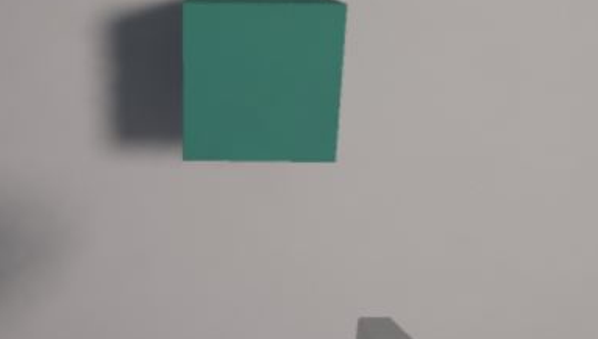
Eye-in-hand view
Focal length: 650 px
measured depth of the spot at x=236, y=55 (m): 0.221
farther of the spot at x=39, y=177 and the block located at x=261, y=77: spot at x=39, y=177
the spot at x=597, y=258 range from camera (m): 0.324
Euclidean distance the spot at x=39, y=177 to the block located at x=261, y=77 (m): 0.123
